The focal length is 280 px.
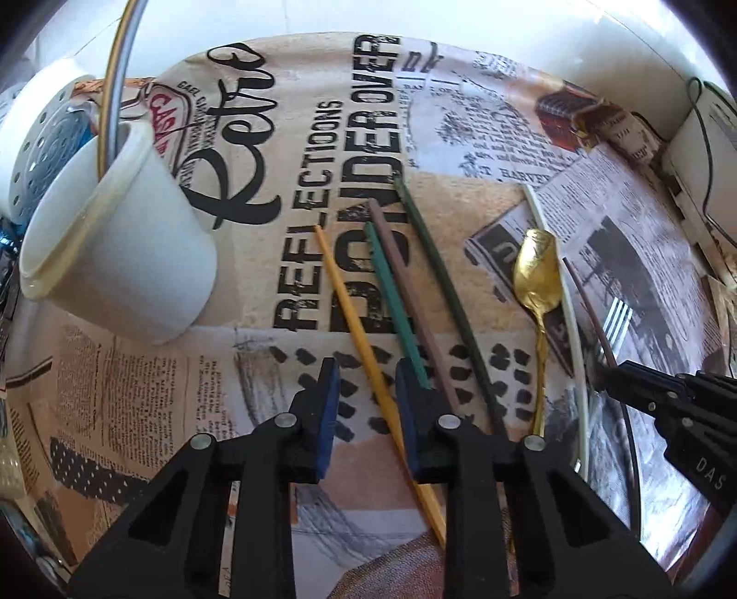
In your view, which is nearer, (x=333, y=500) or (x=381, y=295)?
(x=333, y=500)

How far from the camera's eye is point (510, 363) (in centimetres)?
12.7

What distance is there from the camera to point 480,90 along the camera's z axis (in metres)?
0.229

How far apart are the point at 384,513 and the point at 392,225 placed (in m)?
0.149

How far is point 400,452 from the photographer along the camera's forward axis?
112mm

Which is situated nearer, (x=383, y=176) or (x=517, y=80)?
(x=383, y=176)

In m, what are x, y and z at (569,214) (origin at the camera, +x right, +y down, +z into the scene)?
(0.150, -0.061, 0.167)

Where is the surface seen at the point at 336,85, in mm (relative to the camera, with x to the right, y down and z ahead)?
(-33, -210, 224)

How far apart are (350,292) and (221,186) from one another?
126 millimetres

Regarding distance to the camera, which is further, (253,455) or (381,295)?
(381,295)

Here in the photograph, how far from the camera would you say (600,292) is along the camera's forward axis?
0.141 meters

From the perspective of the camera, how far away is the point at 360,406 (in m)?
0.120

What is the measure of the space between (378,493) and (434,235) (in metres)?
0.136

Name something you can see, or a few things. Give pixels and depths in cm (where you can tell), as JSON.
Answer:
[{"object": "white perforated container", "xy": [34, 138]}, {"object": "dark green chopstick", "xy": [441, 281], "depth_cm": 14.2}, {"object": "brown chopstick", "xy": [406, 281], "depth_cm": 14.2}, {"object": "gold metal spoon", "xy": [536, 281], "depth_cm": 13.6}, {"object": "white ribbed plastic cup", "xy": [115, 257]}, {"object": "teal chopstick", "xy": [395, 306], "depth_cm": 13.5}]

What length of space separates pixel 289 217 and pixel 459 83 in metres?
0.240

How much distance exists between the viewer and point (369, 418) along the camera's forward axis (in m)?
0.118

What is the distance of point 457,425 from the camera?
0.073m

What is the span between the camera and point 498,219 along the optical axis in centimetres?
16.1
